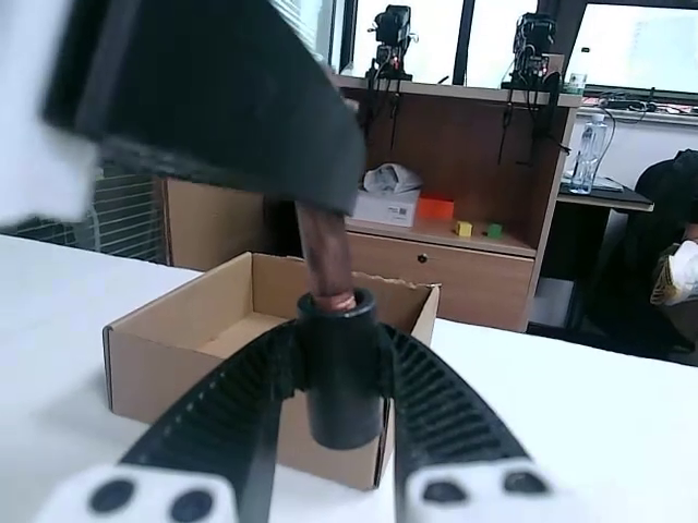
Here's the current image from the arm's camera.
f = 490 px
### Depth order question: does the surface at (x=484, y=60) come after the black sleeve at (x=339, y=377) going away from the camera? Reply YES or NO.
YES

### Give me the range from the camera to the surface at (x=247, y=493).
I'd estimate 7.9 centimetres.

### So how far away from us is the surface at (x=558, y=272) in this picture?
175.9 centimetres, roughly.

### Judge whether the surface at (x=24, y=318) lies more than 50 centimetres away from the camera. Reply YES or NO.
NO

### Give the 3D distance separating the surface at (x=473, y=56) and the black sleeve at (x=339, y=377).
~158.9 centimetres

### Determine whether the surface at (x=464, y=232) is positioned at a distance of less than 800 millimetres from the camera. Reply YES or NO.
NO

